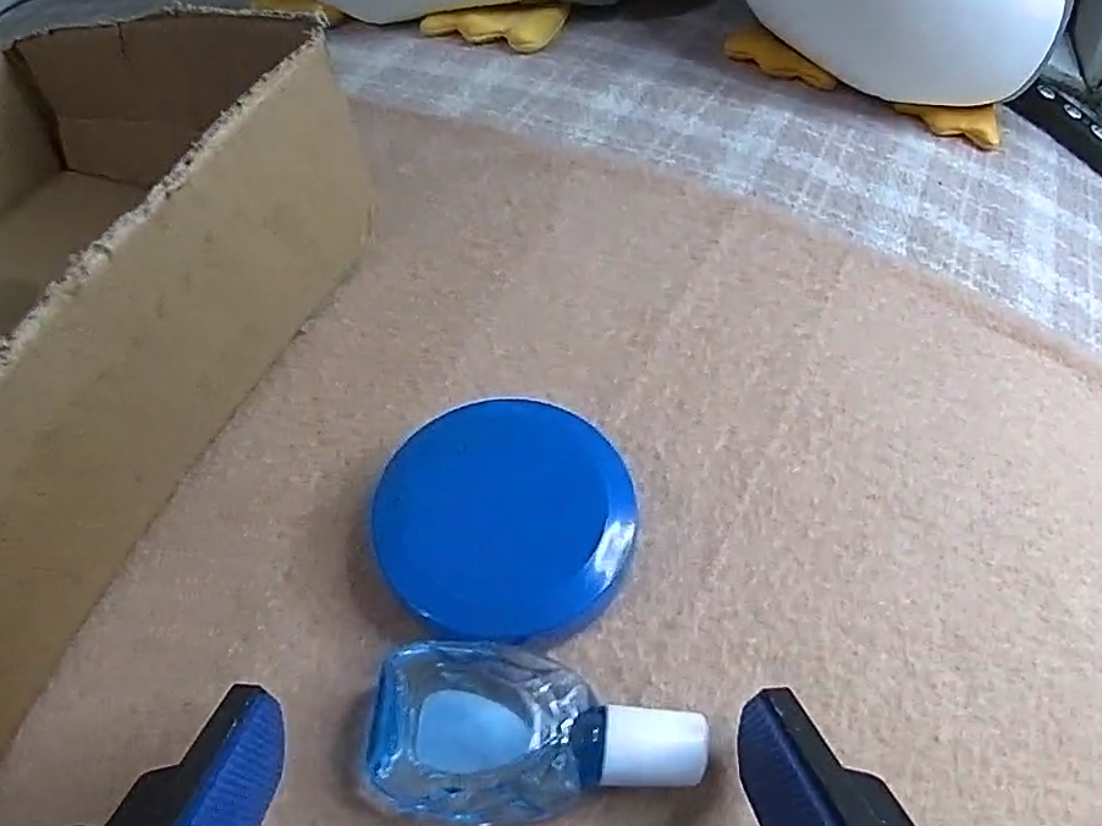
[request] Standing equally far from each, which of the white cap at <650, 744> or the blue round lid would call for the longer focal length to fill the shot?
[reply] the white cap
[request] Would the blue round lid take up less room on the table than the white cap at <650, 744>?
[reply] no
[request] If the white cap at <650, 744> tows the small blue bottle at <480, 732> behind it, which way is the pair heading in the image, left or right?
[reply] right
